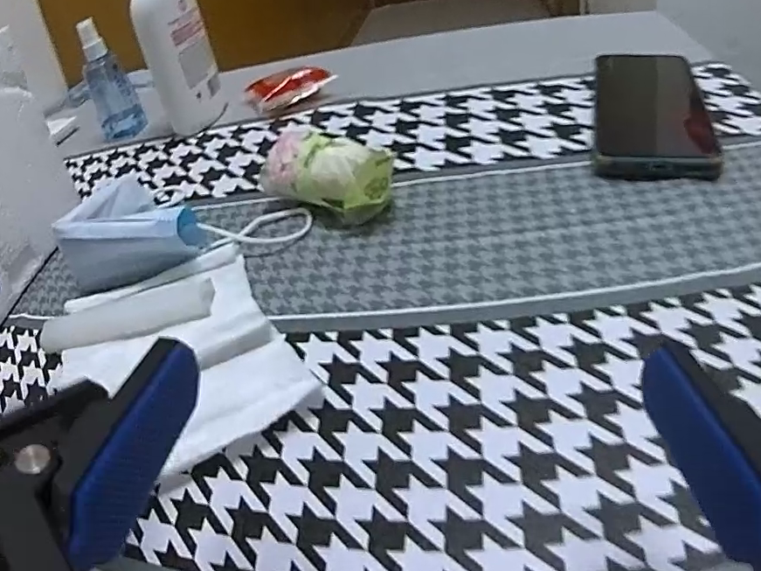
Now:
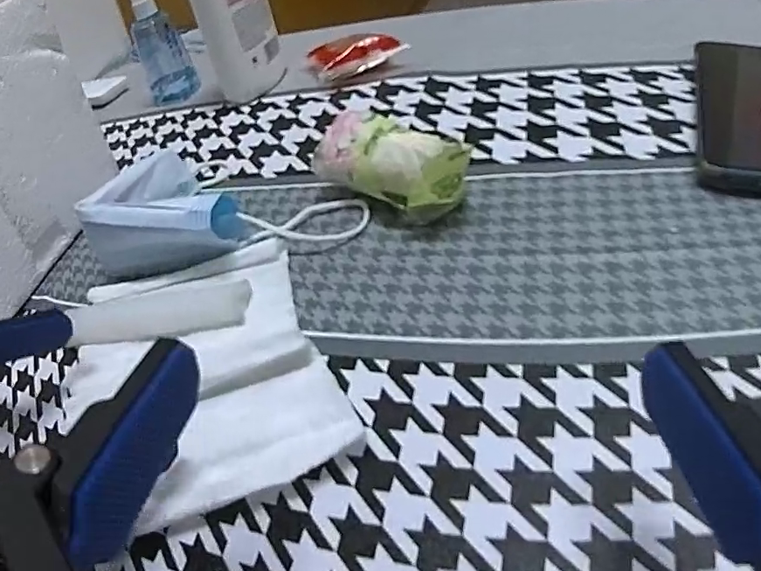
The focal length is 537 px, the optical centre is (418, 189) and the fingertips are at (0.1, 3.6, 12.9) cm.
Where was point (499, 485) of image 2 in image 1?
[437, 418]
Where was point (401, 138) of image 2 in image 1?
[336, 151]
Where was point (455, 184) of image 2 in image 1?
[384, 187]
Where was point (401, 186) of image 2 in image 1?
[338, 191]
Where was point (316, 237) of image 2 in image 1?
[267, 240]
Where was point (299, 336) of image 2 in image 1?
[259, 317]
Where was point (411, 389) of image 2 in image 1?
[358, 352]
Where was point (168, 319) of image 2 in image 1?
[142, 319]
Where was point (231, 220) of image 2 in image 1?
[193, 230]
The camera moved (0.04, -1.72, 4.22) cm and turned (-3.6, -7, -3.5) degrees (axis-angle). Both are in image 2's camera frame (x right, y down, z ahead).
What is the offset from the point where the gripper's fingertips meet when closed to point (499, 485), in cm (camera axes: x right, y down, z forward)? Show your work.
Same point in image 1: (437, 418)
Lens distortion: too large to triangulate
Depth ~ 14.3 cm
Right of the camera ~ 2.4 cm
Down from the camera ~ 8.9 cm
Offset = (right, down, depth) - fingertips = (2.4, 8.9, 14.3) - (0.1, 3.6, 12.9) = (2.3, 5.3, 1.4) cm
If I closed now, would that point be between the fingertips? no
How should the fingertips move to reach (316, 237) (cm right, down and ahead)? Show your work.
Same point in image 1: (267, 240)
Lens distortion: small
With the camera's turn undone = (267, 240) rotated by (3.6, 7, 3.5) degrees = (334, 198)
Shift in y = 198 - 237 = -39 px
Pixels from centre = 198 - 189 = 9 px
Depth = (focal length * move down - pixels from centre * move ahead) / shift = (537 * (-1.72) - 9 * 4.22) / (-39) = (-923.64 - 37.98) / (-39) = -961.62 / (-39) = 24.7 cm
Right of the camera = (x - centre x) * depth / focal length = (316 - 418) * 24.7 / 537 = -4.7 cm
Down from the camera = (y - centre y) * depth / focal length = (237 - 189) * 24.7 / 537 = 2.2 cm
Offset = (right, down, depth) - fingertips = (-4.7, 2.2, 24.7) - (0.1, 3.6, 12.9) = (-4.8, -1.4, 11.8) cm
If I closed now, would that point be between the fingertips? no
